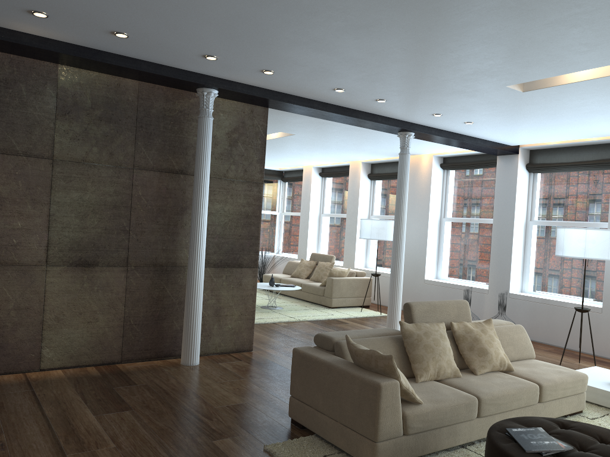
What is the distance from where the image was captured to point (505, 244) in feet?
28.0

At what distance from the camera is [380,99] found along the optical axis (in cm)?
589

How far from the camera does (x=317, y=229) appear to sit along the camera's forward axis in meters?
13.3

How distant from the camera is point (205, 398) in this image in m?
4.54

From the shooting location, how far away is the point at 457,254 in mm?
9716

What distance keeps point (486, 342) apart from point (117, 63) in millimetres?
4149

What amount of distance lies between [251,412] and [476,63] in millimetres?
3444

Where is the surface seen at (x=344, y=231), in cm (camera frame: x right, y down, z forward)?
(92, 8, 1247)

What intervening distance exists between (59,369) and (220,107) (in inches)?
125

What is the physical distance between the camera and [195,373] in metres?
5.25

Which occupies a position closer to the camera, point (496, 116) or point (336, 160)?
point (496, 116)

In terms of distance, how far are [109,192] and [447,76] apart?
3453mm

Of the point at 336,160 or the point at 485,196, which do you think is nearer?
the point at 485,196

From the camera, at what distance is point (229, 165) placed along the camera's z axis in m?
6.01

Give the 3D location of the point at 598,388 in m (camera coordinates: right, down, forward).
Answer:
(2.77, 1.51, 4.98)

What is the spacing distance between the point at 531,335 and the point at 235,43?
6337 millimetres

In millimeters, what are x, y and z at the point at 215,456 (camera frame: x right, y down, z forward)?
(-581, 1486, 3445)

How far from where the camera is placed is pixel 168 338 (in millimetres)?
5688

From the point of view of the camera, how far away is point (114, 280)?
210 inches

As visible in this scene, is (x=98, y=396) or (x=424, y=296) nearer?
(x=98, y=396)

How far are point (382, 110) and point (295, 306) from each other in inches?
181

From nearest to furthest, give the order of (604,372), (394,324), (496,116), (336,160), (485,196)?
(604,372) → (496,116) → (394,324) → (485,196) → (336,160)

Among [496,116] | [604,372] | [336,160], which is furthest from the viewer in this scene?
[336,160]
